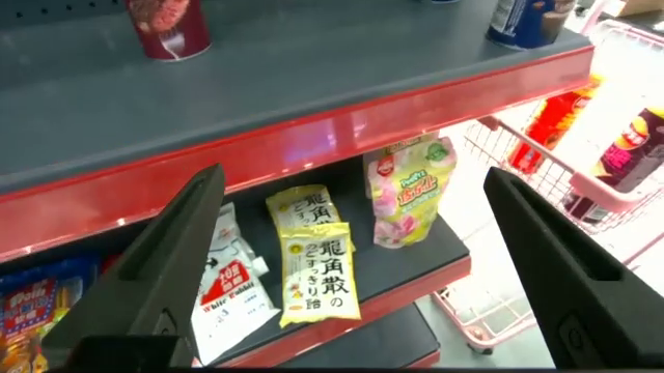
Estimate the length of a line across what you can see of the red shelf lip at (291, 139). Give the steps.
Actual size ≈ 3.9 cm
Endpoints: (286, 121), (301, 170)
Size in pixels = sqrt((301 - 286)^2 + (170 - 121)^2) = 51 px
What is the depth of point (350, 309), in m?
0.56
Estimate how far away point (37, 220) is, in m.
0.22
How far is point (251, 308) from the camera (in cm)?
55.8
